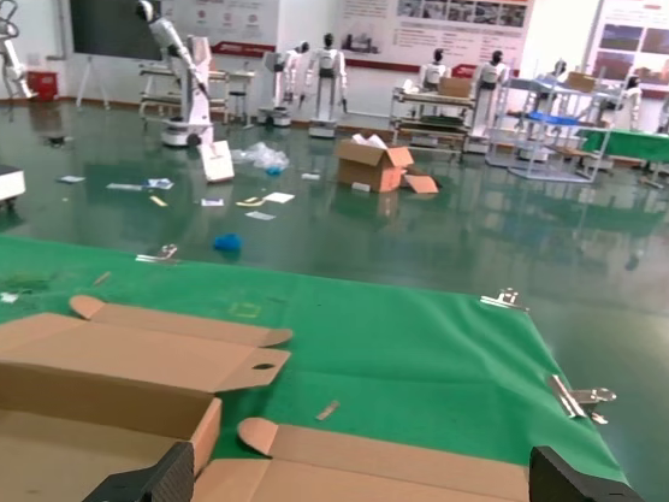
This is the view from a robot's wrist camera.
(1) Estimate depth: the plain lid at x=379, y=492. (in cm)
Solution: Approximately 40.0 centimeters
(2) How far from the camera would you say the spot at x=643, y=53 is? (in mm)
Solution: Approximately 6064 millimeters
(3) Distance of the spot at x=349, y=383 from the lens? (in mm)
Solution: Approximately 554 millimeters
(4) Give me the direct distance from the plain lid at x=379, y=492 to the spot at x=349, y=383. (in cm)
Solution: Approximately 16.3 centimeters
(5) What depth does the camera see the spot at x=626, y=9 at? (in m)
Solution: Approximately 5.967 meters
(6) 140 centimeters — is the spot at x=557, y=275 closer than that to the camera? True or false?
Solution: False
